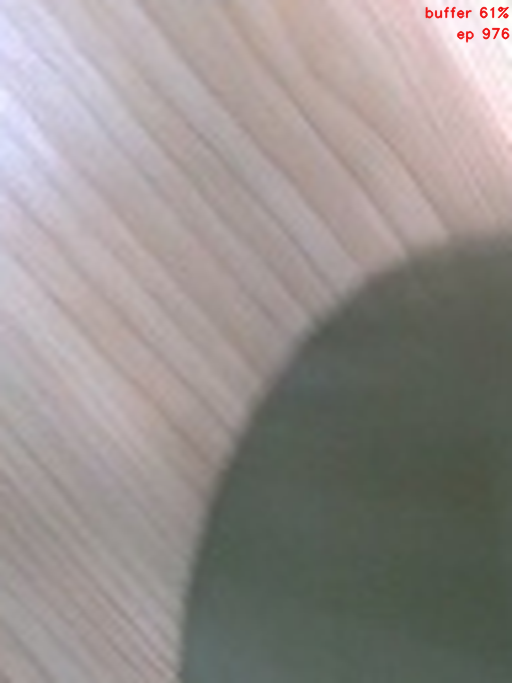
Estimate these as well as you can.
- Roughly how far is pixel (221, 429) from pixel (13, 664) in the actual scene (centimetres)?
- 5.1cm
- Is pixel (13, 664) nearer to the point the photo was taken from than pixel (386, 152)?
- yes
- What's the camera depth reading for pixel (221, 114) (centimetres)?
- 20.0cm
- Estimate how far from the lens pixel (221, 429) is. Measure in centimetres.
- 20.1cm
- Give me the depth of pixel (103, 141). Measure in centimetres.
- 18.8cm
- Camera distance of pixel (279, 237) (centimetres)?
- 20.8cm
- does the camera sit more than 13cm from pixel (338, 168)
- yes
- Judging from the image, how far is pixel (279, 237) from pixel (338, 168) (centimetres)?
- 1.9cm
